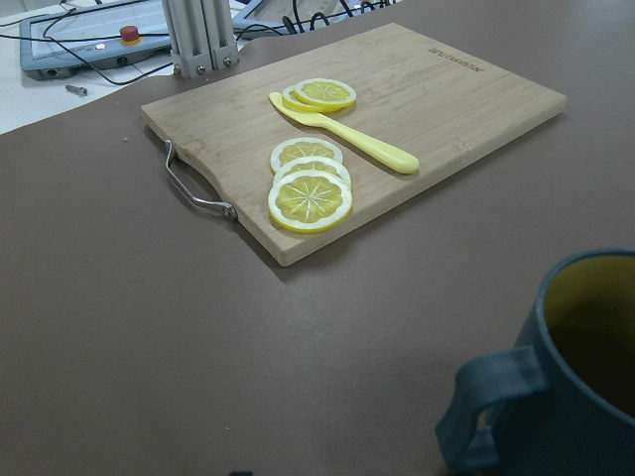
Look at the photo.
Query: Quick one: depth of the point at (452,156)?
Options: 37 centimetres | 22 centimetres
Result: 37 centimetres
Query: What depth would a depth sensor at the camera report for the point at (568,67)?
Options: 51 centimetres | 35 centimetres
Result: 51 centimetres
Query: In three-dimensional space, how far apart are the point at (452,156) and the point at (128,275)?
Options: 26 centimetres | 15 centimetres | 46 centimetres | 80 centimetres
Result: 26 centimetres
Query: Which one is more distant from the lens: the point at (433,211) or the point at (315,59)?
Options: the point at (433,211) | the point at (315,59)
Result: the point at (315,59)
